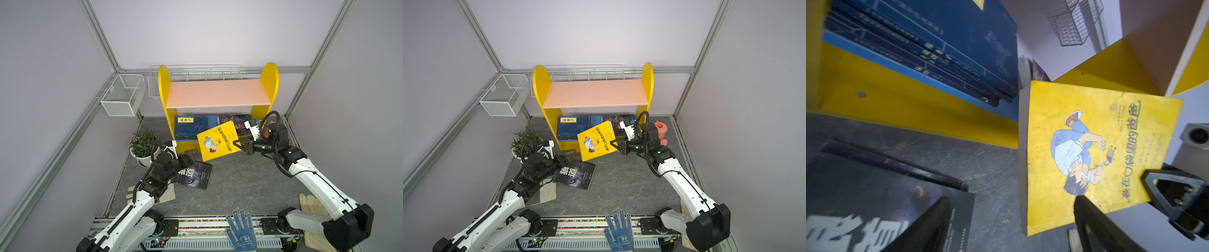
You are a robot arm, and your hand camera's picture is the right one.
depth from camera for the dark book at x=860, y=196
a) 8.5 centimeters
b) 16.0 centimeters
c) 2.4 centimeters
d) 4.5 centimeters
b
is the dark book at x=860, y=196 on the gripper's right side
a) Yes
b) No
b
